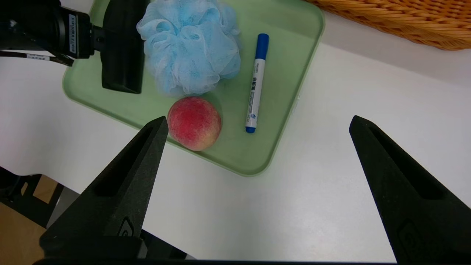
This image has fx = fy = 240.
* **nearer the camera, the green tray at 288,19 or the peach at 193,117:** peach
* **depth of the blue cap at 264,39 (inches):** 13.7
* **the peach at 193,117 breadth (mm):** 73
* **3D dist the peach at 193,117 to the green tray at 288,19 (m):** 0.209
